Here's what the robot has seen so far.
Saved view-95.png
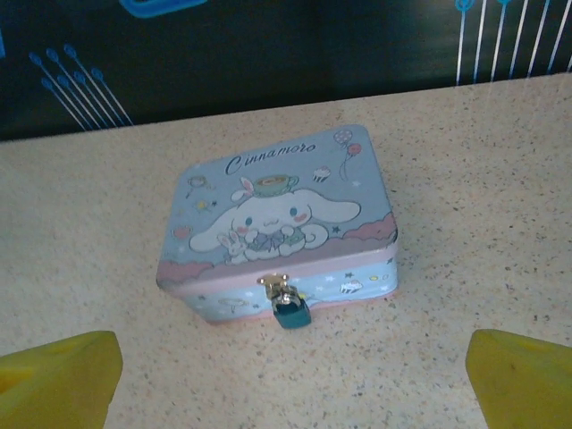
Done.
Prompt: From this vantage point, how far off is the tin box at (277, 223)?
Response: Maybe 25.4 centimetres.

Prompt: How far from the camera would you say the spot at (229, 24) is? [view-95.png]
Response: I'd estimate 42.4 centimetres.

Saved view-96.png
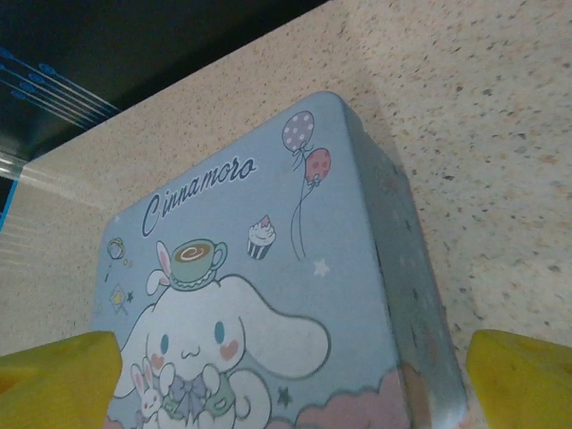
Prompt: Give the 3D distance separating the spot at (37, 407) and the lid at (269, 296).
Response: Close to 7.0 centimetres.

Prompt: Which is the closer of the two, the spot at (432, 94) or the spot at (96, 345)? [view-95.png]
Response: The spot at (96, 345) is the nearer one.

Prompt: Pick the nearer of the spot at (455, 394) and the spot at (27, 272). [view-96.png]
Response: The spot at (455, 394), I think.

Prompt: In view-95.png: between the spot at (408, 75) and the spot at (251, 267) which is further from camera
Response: Probably the spot at (408, 75).

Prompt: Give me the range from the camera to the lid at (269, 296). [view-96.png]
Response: 12.2 centimetres or so.

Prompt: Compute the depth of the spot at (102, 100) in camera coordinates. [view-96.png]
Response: It's 47.5 centimetres away.

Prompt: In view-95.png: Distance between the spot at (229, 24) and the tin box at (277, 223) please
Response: About 30.1 centimetres.

